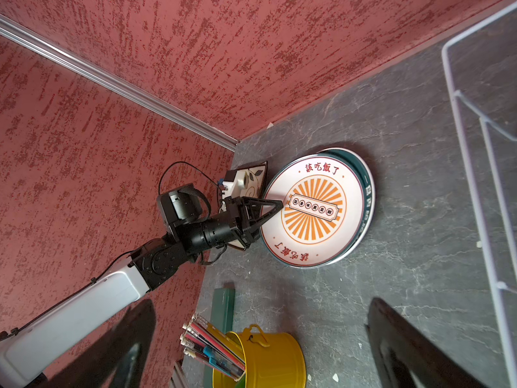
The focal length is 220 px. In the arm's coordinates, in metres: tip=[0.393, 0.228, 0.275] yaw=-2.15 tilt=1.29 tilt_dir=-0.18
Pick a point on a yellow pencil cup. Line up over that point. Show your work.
Yellow pencil cup: pixel (270, 359)
Where the gripper would land: (459, 335)
Error right in the image: about -0.212 m
Error up in the image: about -0.018 m
Image right, in the arm's axes = (cos(yaw), sin(yaw)) = (cos(-2.15), sin(-2.15)) = (-0.547, -0.837)
Image up, in the arm's axes = (-sin(yaw), cos(yaw)) = (0.837, -0.547)
Move = error right * image right + error up * image up = -0.212 * (-0.547, -0.837) + (-0.018) * (0.837, -0.547) = (0.101, 0.187) m
Target = tip + move = (0.393, 0.228) + (0.101, 0.187) = (0.494, 0.415) m
Length of the move = sqrt(0.101^2 + 0.187^2) = 0.213 m
Lined up to begin with (within 0.02 m)? 0.213 >= 0.02, so no
